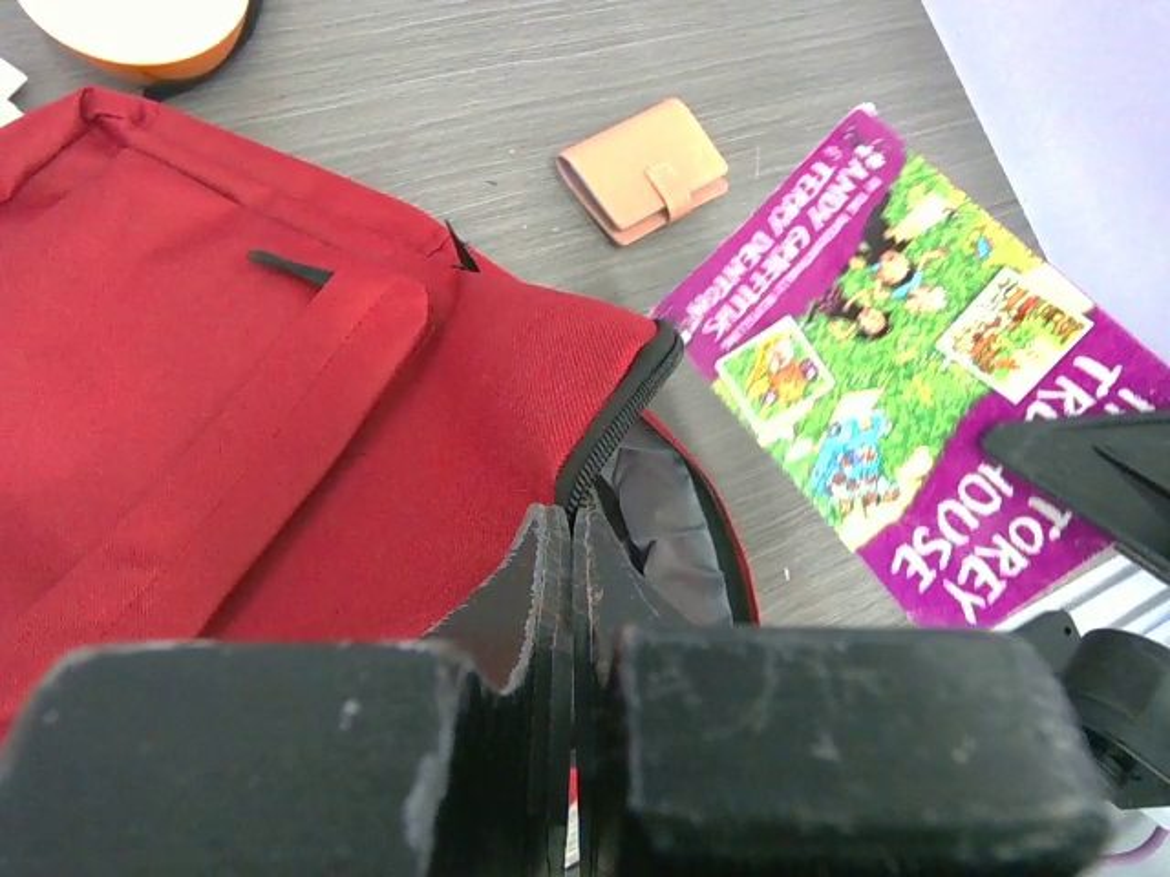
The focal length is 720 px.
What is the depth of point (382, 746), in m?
0.032
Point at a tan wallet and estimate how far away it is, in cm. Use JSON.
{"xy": [640, 174], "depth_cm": 49.2}
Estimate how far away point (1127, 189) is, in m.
0.568
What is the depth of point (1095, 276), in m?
0.604
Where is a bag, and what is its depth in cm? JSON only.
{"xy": [289, 415], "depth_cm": 35.2}
